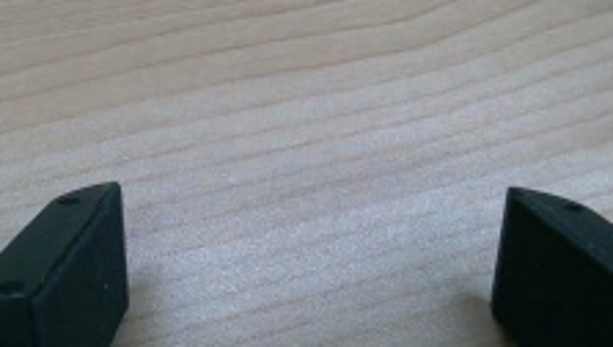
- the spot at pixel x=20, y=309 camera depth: 61 mm.
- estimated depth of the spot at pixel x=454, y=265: 117 mm.
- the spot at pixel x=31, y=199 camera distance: 115 mm.
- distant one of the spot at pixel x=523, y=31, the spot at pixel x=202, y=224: The spot at pixel x=523, y=31.
